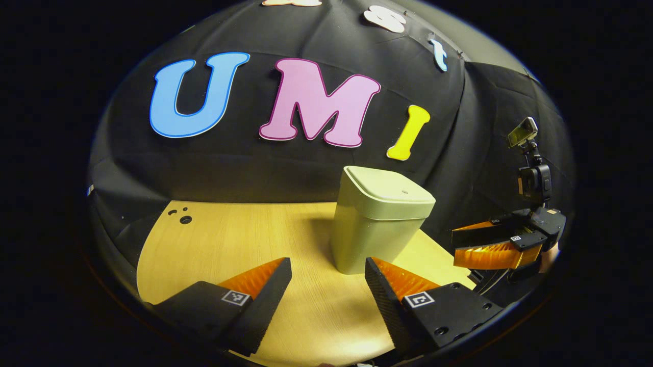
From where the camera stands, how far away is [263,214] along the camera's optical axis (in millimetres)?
551

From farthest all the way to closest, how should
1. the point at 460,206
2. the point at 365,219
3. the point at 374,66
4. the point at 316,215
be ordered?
the point at 460,206, the point at 316,215, the point at 374,66, the point at 365,219

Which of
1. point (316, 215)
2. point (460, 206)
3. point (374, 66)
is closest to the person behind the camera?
point (374, 66)

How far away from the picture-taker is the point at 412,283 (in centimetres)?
8.9

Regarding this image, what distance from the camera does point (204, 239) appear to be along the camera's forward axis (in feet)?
1.212

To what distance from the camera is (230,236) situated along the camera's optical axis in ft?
1.370

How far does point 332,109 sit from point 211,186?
0.505 m

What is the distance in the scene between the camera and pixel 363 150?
57.5cm

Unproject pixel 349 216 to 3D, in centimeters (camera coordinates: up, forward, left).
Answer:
(-7.5, 35.7, -4.8)

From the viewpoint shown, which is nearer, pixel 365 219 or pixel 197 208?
pixel 365 219

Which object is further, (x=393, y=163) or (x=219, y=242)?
(x=393, y=163)

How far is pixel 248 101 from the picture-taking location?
354mm

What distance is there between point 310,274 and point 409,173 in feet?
2.197

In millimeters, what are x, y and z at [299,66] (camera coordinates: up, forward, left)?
(382, 330, 78)

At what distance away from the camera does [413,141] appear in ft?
2.047

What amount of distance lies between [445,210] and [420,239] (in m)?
0.482

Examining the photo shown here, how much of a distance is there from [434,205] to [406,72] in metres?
0.871

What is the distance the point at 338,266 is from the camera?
38.9 centimetres

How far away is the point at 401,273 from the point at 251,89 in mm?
519

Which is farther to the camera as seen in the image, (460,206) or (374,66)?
(460,206)

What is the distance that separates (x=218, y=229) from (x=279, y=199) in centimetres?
26.0

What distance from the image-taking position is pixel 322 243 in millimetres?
482

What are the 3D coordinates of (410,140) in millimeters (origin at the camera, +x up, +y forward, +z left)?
(227, 607, -351)
